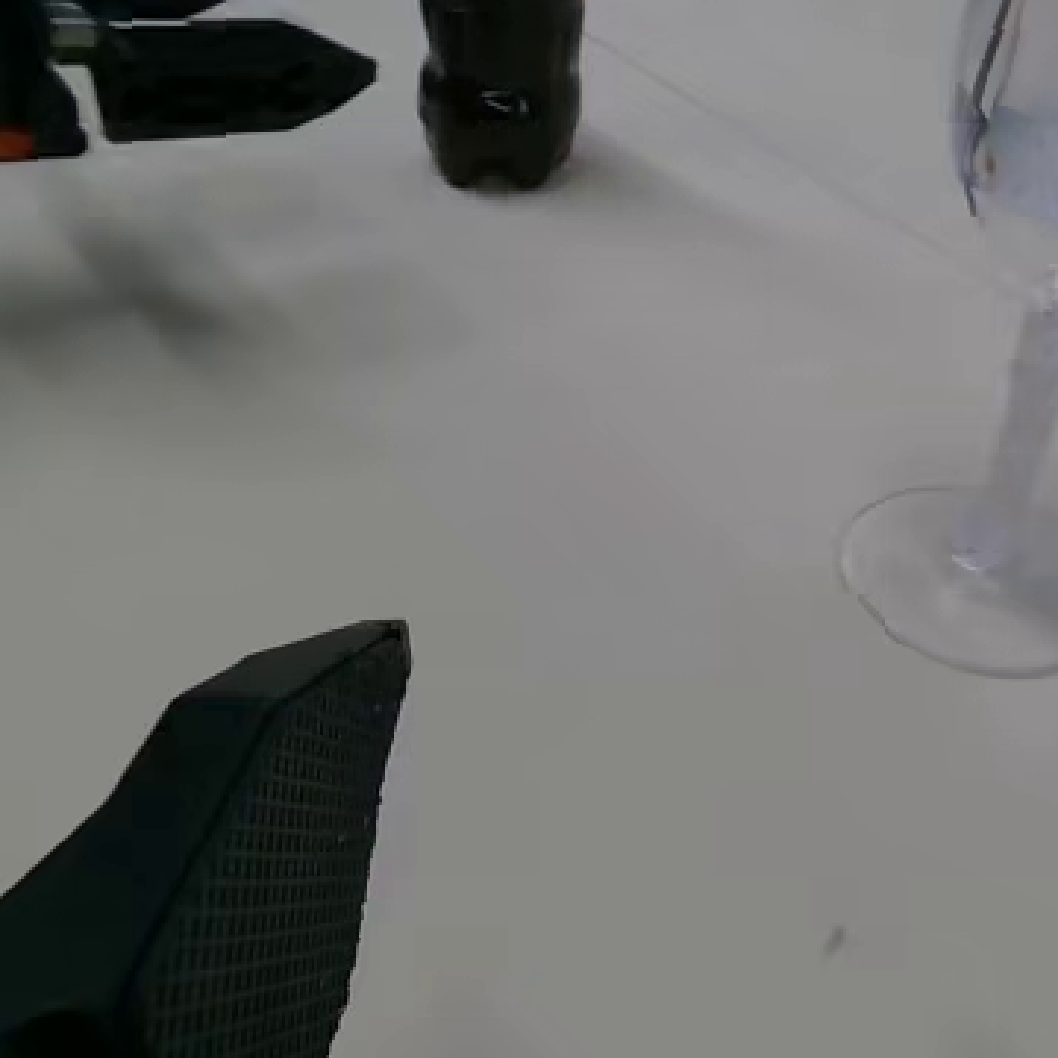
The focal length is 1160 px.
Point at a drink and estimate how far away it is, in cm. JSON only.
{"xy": [504, 10], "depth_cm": 38.5}
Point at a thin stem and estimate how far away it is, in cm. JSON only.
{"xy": [1053, 342], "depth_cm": 23.8}
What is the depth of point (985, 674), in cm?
26.5
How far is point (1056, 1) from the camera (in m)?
0.18
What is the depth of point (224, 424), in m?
0.30
